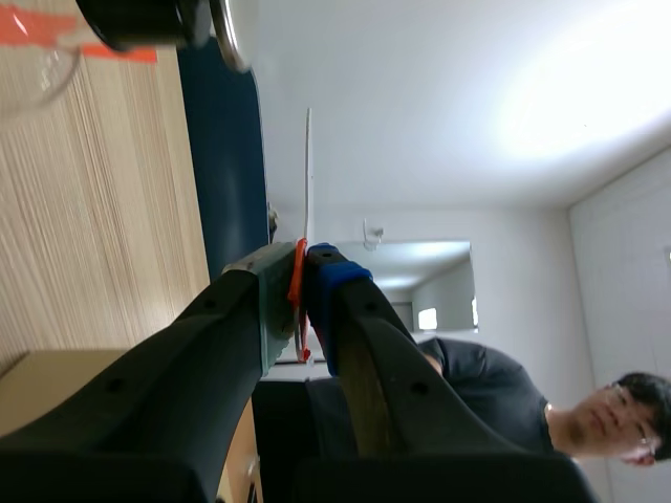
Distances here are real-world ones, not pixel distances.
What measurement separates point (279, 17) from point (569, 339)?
8.176ft

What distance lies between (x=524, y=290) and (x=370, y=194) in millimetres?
1198

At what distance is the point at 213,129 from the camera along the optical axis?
21.35 inches

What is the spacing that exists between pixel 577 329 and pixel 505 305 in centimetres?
46.6

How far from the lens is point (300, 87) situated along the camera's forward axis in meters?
1.521

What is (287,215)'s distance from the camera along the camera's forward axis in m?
2.840

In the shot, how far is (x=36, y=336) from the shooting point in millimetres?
240

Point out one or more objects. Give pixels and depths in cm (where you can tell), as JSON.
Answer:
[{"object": "person", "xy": [613, 414], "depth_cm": 88.3}, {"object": "paddle", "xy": [306, 169]}, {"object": "cap", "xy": [225, 25], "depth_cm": 10.3}]

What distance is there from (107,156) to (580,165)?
235.9cm

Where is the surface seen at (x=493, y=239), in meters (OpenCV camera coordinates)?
(1.023, -0.066, 2.762)

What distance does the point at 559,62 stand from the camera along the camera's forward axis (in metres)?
1.386

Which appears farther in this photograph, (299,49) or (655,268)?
(655,268)

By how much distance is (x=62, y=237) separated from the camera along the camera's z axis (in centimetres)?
26.5

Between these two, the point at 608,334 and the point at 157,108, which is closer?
the point at 157,108

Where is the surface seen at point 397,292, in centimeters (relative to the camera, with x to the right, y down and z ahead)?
(45.0, 35.1, 329.7)

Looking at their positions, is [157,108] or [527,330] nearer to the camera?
[157,108]

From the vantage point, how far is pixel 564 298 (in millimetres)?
2649

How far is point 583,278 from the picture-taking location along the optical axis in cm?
260.2
